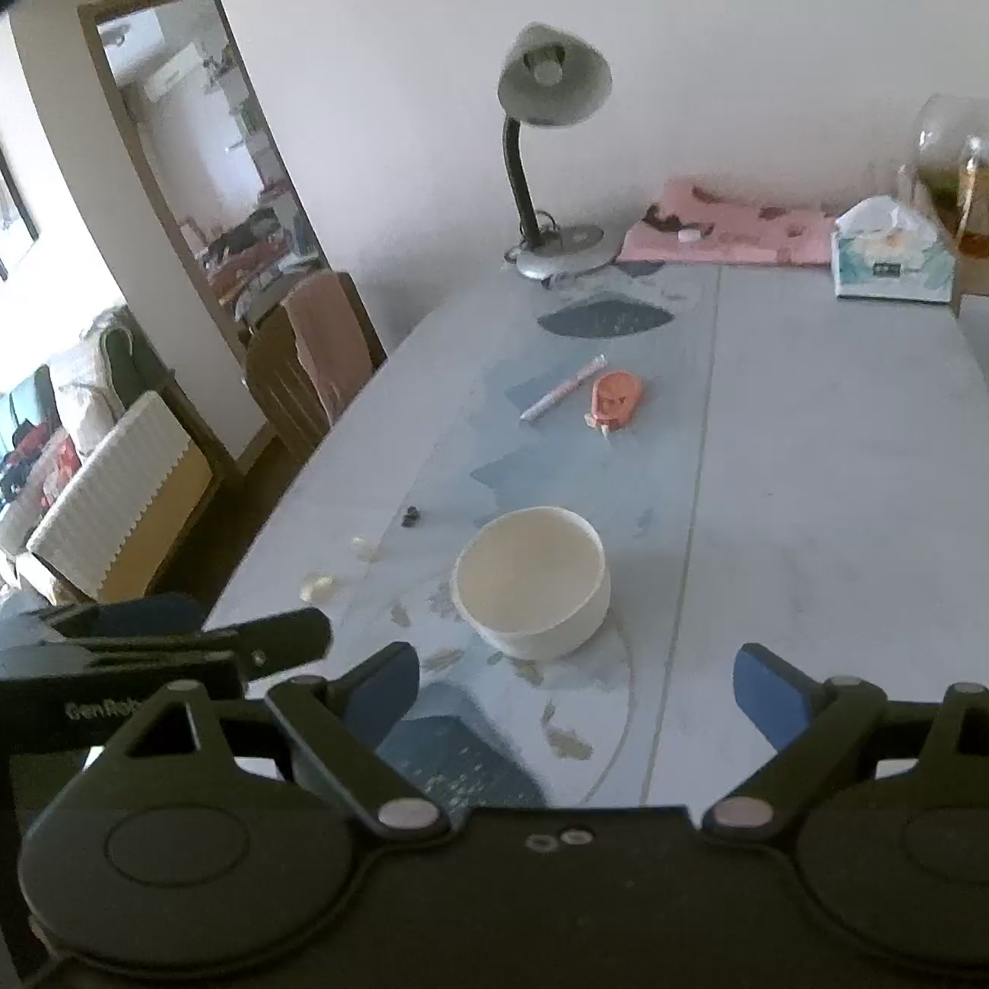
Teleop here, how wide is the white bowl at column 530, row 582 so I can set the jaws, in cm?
11.3 centimeters
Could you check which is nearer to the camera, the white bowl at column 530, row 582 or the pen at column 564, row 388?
the white bowl
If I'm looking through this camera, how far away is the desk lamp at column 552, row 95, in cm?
57.5 centimeters
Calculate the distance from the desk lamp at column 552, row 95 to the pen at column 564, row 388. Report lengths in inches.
15.6 inches
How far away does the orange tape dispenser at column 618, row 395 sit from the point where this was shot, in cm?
57.9 centimeters
